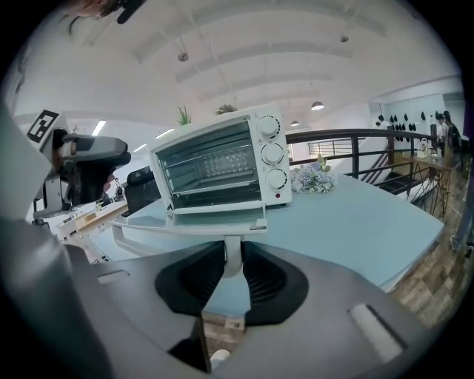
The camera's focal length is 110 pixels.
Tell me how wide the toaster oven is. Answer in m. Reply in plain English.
I'd say 0.246m.
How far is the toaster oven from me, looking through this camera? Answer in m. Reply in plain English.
I'd say 0.535m.
